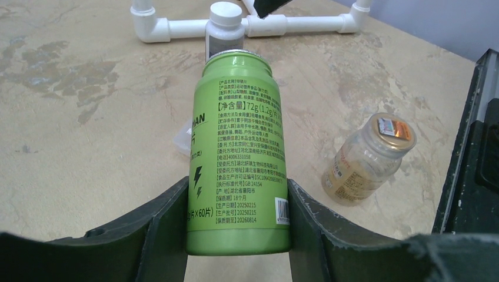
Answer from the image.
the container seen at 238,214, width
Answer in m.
The estimated width of the container seen at 238,214 is 0.045 m.
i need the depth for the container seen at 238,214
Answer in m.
The estimated depth of the container seen at 238,214 from the camera is 0.102 m.
